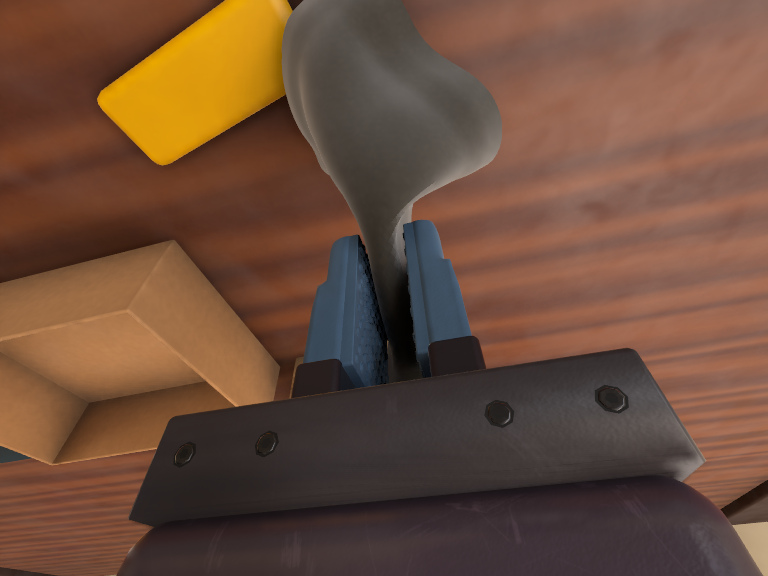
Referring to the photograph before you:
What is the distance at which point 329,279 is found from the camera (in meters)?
0.105

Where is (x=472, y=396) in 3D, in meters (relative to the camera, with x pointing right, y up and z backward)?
(0.016, -0.019, -0.062)

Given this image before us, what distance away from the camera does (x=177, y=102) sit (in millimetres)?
165

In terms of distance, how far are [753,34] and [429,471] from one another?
25.3 centimetres

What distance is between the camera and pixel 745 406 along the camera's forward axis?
0.446m

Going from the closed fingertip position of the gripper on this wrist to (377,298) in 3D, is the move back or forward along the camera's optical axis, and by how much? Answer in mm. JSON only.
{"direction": "back", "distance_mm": 18}

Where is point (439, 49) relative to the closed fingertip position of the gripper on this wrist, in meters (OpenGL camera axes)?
(0.023, 0.106, -0.035)

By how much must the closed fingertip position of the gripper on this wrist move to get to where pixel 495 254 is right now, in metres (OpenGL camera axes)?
(0.078, 0.017, -0.124)

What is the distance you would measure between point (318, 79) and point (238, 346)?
8.58 inches

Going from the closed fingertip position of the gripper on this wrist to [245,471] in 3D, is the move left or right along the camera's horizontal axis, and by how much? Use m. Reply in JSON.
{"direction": "left", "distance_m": 0.029}

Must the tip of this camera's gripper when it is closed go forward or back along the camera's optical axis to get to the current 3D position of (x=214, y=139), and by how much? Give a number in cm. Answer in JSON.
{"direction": "forward", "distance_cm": 5.9}

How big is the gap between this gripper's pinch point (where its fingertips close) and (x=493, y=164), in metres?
0.118

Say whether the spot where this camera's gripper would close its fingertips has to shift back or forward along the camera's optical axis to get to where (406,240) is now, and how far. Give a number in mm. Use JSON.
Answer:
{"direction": "back", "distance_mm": 21}

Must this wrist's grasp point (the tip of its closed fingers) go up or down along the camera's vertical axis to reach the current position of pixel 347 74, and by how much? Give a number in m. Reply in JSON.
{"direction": "up", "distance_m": 0.068}

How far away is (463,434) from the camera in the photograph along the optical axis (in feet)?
0.191

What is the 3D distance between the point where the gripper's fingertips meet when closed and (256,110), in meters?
0.112

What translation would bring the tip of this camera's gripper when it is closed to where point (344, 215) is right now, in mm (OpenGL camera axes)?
(-29, 40, -96)

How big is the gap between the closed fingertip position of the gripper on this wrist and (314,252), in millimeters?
128

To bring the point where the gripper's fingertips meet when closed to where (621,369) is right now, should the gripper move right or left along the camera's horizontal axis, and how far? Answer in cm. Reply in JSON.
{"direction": "right", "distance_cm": 3.7}

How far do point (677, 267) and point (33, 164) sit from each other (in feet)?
1.430
